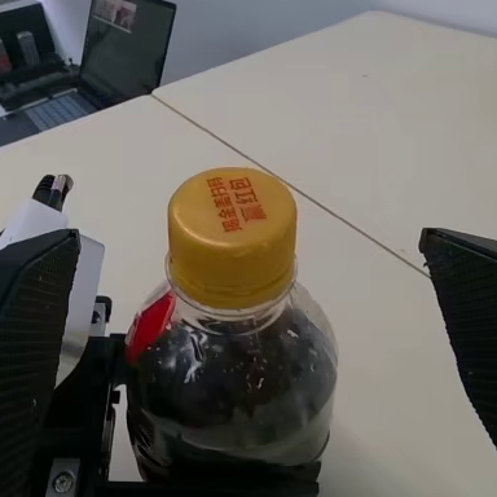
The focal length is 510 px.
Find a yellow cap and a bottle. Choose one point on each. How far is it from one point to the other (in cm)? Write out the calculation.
Yellow cap: pixel (232, 216), depth ~ 10.7 cm
Bottle: pixel (232, 346), depth ~ 12.8 cm
Offset in the image plane ~ 3.4 cm
Depth offset = 12.8 - 10.7 = 2.1 cm
Total distance = sqrt(offset in the image plane**2 + depth offset**2) = sqrt(3.4**2 + 2.1**2) = 4.0 cm
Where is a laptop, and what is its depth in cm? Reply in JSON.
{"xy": [131, 22], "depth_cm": 92.0}
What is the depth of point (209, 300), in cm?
11.4
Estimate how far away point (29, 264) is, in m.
0.08
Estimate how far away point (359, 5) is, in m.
0.81
